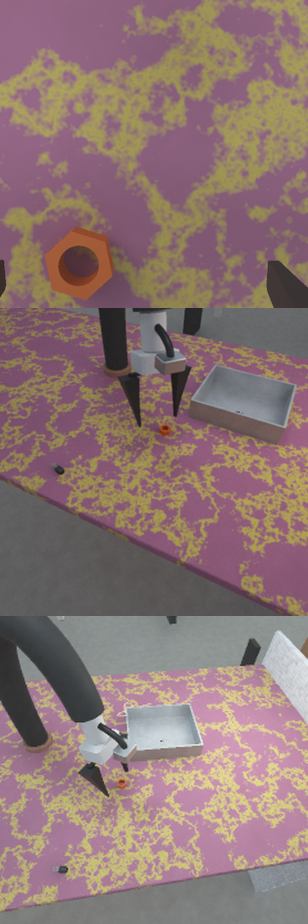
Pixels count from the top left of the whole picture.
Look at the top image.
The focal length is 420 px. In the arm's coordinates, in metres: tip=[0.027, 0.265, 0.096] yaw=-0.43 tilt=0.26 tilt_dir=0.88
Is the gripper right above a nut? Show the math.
Nut: at (71, 281)
Spot straight below the gripper: (136, 244)
Offset right in the image ≈ -0.028 m
Offset up in the image ≈ -0.014 m
Image right, in the arm's axes = (cos(yaw), sin(yaw)) = (cos(-0.43), sin(-0.43)) = (0.909, -0.417)
Image up, in the arm's axes = (-sin(yaw), cos(yaw)) = (0.417, 0.909)
Move = offset right × image right + offset up × image up = -0.028 × (0.909, -0.417) + (-0.014) × (0.417, 0.909) = (-0.031, -0.001) m
Goal = tip + move = (0.027, 0.265) + (-0.031, -0.001) = (-0.004, 0.264) m
Distance to move = √((-0.031)² + (-0.001)²) = 0.031 m
Lined up (within 0.02 m)? 0.031 ≥ 0.02, so no
